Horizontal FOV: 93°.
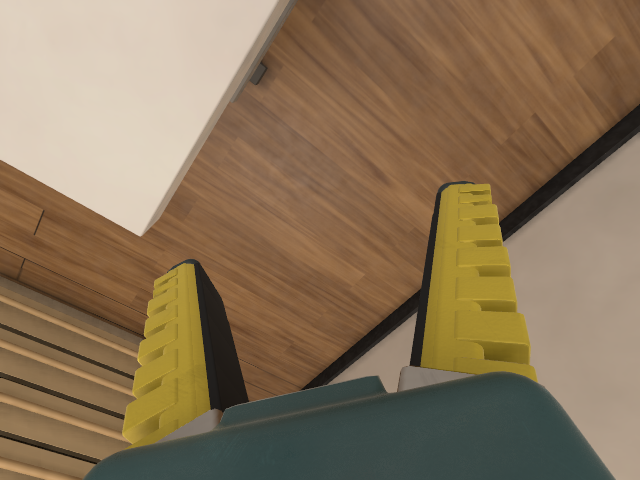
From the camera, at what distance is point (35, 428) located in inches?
40.93

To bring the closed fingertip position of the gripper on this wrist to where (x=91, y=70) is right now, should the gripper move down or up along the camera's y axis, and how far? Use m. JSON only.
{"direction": "up", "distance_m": 0.124}

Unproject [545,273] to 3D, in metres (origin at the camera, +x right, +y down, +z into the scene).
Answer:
(0.743, 0.110, 1.005)

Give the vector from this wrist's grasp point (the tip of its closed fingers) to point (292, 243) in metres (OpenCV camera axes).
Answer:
(-0.116, 0.010, 1.143)

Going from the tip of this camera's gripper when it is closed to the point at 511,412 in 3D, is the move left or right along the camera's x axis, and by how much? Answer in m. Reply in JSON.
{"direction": "right", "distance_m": 0.025}

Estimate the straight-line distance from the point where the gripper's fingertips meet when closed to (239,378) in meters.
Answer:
0.063

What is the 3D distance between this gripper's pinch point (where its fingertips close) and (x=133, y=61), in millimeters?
198

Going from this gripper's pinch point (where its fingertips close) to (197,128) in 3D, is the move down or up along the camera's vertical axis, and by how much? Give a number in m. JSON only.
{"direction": "up", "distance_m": 0.091}

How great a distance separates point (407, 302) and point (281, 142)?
91.6cm

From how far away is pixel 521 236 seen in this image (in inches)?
45.56

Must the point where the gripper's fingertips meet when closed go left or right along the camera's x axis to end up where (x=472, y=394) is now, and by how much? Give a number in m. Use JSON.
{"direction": "right", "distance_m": 0.022}

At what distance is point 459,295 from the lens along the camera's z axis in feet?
0.236

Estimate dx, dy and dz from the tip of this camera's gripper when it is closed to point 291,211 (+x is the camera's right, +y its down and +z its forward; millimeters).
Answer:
(-113, -117, 1070)

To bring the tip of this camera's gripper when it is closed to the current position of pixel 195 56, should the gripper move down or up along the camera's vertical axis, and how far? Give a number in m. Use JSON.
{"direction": "up", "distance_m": 0.133}

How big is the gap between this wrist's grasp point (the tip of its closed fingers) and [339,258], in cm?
119.1

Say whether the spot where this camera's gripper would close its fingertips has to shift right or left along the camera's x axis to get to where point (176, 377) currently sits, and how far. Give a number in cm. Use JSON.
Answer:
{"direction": "left", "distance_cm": 3.7}

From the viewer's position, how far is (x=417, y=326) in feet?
0.235

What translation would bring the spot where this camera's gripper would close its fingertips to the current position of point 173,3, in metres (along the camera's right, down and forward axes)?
(-0.095, -0.158, 0.058)

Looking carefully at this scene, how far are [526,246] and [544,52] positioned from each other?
63.6cm

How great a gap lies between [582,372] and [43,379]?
176.0 cm
